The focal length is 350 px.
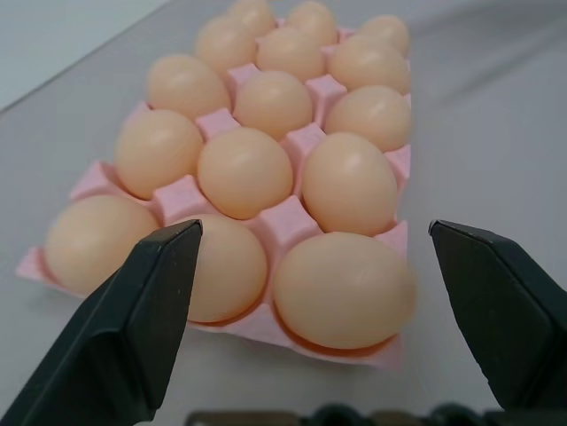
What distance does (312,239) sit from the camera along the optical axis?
0.118m

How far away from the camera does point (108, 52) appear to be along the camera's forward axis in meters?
0.270

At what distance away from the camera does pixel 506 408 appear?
6.9 centimetres

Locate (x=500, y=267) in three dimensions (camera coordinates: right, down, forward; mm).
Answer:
(45, 11, 71)

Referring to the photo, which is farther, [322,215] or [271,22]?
[271,22]

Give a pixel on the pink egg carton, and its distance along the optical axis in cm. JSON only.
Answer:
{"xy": [281, 221], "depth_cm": 12.9}

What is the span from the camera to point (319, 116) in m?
0.176

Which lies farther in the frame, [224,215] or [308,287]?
[224,215]

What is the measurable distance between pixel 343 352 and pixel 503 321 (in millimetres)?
51

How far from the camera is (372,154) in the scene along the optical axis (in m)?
0.135

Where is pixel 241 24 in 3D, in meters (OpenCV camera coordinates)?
(-0.025, -0.113, 0.206)

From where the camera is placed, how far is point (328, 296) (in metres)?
0.101

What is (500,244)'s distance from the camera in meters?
0.076

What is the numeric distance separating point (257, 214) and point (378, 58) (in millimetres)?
114

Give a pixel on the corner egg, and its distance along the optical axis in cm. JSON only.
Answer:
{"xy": [342, 288], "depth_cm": 10.0}

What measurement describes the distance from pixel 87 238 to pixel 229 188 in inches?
1.96

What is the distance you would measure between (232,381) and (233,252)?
0.048 metres

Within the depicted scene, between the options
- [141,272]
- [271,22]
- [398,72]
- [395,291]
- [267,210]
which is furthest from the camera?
[271,22]

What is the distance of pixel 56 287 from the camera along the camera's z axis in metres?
0.119
